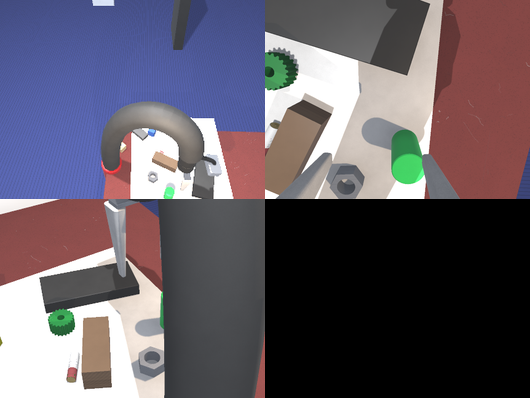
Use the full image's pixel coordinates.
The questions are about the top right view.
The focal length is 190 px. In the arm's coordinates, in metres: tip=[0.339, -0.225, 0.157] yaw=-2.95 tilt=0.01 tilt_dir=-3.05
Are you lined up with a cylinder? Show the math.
Cylinder: pixel (406, 157)
Spot straight below the gripper: (383, 114)
Gap right in the picture ~ 0.027 m
Gap up in the picture ~ -0.025 m
Picture right, in the arm's axes = (cos(yaw), sin(yaw)) = (cos(-2.95), sin(-2.95)) = (-0.982, -0.190)
Picture up, in the arm's axes = (-sin(yaw), cos(yaw)) = (0.190, -0.982)
Move = gap right * picture right + gap up * picture up = 0.027 * (-0.982, -0.190) + (-0.025) * (0.190, -0.982) = (-0.031, 0.019) m
Goal = tip + move = (0.339, -0.225) + (-0.031, 0.019) = (0.308, -0.206) m
Distance to move = sqrt((-0.031)**2 + 0.019**2) = 0.036 m
Lined up (within 0.02 m)? 0.036 >= 0.02, so no
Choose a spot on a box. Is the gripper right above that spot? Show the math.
Box: pixel (352, 27)
Spot straight below the gripper: (383, 114)
Gap right in the picture ~ -0.032 m
Gap up in the picture ~ 0.106 m
Picture right, in the arm's axes = (cos(yaw), sin(yaw)) = (cos(-2.95), sin(-2.95)) = (-0.982, -0.190)
Picture up, in the arm's axes = (-sin(yaw), cos(yaw)) = (0.190, -0.982)
Move = gap right * picture right + gap up * picture up = -0.032 * (-0.982, -0.190) + 0.106 * (0.190, -0.982) = (0.052, -0.098) m
Goal = tip + move = (0.339, -0.225) + (0.052, -0.098) = (0.391, -0.323) m
Distance to move = sqrt(0.052**2 + (-0.098)**2) = 0.111 m
Lined up (within 0.02 m)? 0.111 >= 0.02, so no
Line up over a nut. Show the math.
Nut: pixel (345, 188)
Spot straight below the gripper: (383, 114)
Gap right in the picture ~ -0.053 m
Gap up in the picture ~ -0.107 m
Picture right, in the arm's axes = (cos(yaw), sin(yaw)) = (cos(-2.95), sin(-2.95)) = (-0.982, -0.190)
Picture up, in the arm's axes = (-sin(yaw), cos(yaw)) = (0.190, -0.982)
Move = gap right * picture right + gap up * picture up = -0.053 * (-0.982, -0.190) + (-0.107) * (0.190, -0.982) = (0.032, 0.115) m
Goal = tip + move = (0.339, -0.225) + (0.032, 0.115) = (0.371, -0.110) m
Distance to move = sqrt(0.032**2 + 0.115**2) = 0.119 m
Lined up to begin with (within 0.02 m)? 0.119 >= 0.02, so no
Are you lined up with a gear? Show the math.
Gear: pixel (280, 69)
Spot straight below the gripper: (383, 114)
Gap right in the picture ~ -0.115 m
Gap up in the picture ~ 0.059 m
Picture right, in the arm's axes = (cos(yaw), sin(yaw)) = (cos(-2.95), sin(-2.95)) = (-0.982, -0.190)
Picture up, in the arm's axes = (-sin(yaw), cos(yaw)) = (0.190, -0.982)
Move = gap right * picture right + gap up * picture up = -0.115 * (-0.982, -0.190) + 0.059 * (0.190, -0.982) = (0.124, -0.036) m
Goal = tip + move = (0.339, -0.225) + (0.124, -0.036) = (0.463, -0.261) m
Distance to move = sqrt(0.124**2 + (-0.036)**2) = 0.129 m
Lined up (within 0.02 m)? 0.129 >= 0.02, so no
